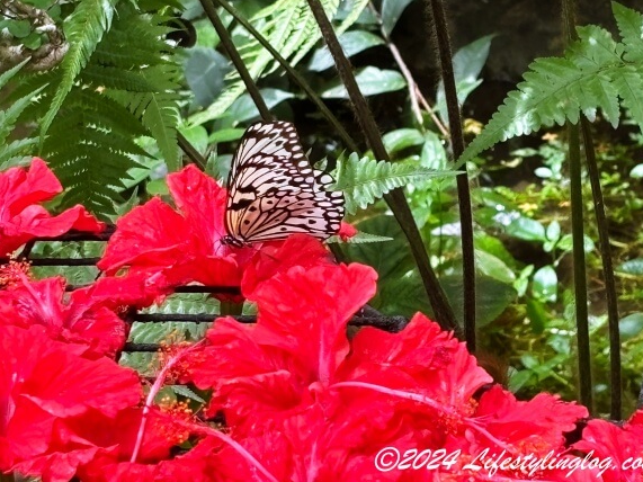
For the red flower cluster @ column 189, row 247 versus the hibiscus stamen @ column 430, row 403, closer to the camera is the hibiscus stamen.
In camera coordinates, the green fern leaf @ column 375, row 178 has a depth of 0.77 m.
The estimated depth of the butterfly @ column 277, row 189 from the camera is 0.69 m.
